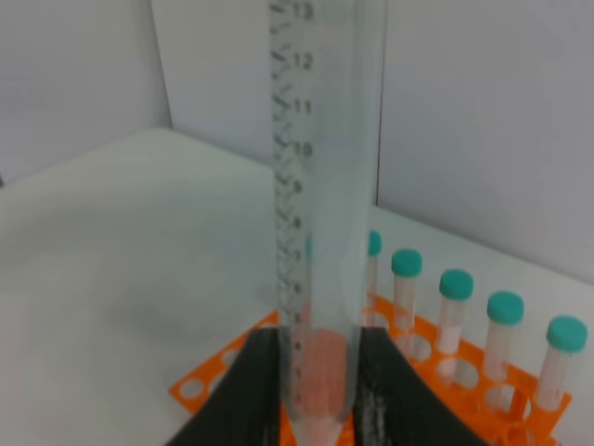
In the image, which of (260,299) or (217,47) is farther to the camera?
(217,47)

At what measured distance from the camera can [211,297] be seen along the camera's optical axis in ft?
1.797

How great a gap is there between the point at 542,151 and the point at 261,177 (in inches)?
14.01

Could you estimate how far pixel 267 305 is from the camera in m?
0.535

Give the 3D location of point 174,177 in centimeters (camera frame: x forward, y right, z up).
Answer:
(75.6, -16.7, 6.3)

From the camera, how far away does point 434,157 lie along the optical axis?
1.957 ft

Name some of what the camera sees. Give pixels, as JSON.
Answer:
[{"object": "clear graduated tube", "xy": [320, 214]}]

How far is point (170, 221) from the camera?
26.16 inches

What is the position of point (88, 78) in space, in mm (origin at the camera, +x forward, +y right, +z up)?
(783, -289, 200)

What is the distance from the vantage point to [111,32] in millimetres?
782

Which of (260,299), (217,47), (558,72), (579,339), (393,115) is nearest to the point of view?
(579,339)

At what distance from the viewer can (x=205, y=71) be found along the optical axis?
786 millimetres

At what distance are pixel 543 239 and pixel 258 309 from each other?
28.3 cm

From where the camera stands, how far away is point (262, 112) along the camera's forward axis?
74.7cm

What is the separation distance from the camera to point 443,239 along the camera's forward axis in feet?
2.018

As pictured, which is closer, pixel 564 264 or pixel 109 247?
pixel 564 264

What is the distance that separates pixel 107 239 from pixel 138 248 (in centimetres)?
4.5

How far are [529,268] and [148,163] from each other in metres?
0.510
